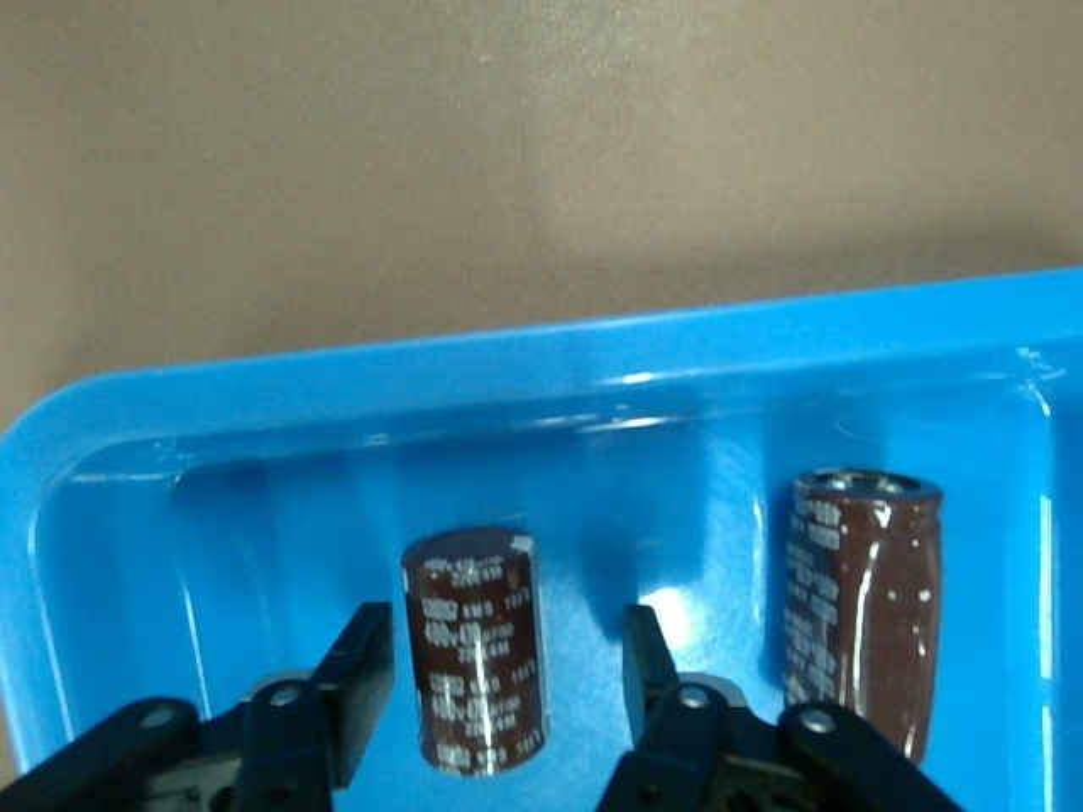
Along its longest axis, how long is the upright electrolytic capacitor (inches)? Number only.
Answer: 2.0
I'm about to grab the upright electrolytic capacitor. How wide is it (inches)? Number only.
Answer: 1.0
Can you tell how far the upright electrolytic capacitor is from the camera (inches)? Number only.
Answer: 4.9
